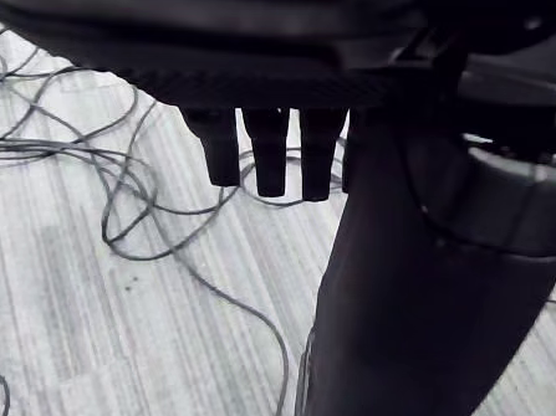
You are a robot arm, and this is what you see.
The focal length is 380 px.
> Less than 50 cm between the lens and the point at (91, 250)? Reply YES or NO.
NO.
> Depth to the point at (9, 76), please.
Approximately 78.2 cm.
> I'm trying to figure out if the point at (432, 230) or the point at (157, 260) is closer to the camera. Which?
The point at (432, 230).
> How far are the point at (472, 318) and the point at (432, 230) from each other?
Approximately 1.9 cm.
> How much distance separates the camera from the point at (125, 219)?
Approximately 68.4 cm.
